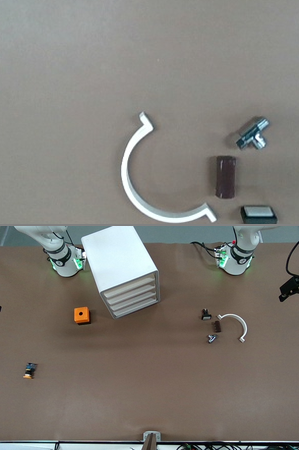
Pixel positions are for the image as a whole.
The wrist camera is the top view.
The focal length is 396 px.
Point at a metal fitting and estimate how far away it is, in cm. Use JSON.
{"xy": [252, 133], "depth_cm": 59.3}
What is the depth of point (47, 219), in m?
0.625
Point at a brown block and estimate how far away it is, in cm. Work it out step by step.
Location: (225, 176)
Edges: (224, 198), (226, 156)
Apparent span = √((226 - 224)² + (198 - 156)²) = 42 px
Physical span ≈ 6.5 cm
Depth = focal length × physical span / apparent span = 396 × 6.5 / 42 = 61.3 cm
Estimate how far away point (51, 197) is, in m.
0.620
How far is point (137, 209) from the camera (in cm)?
62.4
